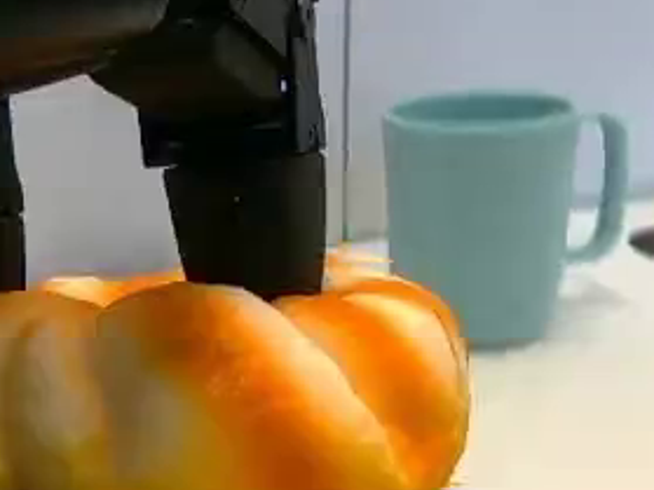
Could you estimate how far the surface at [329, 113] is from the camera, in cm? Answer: 42.8 centimetres.
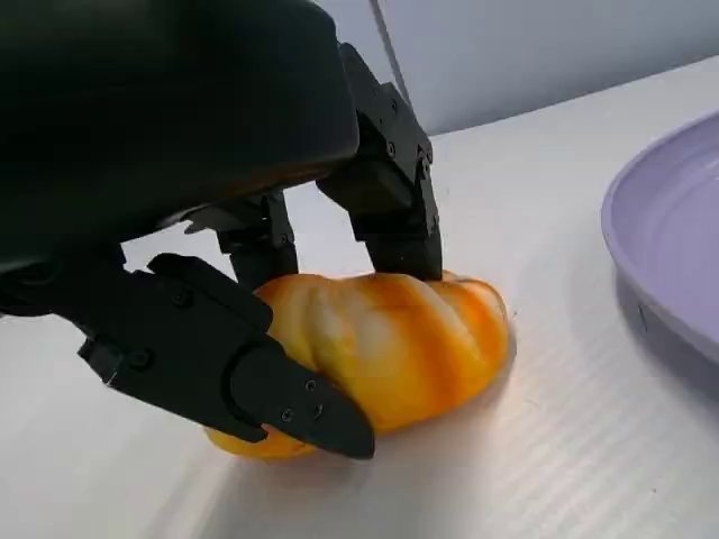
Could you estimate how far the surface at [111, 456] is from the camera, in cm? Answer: 20.0 centimetres.
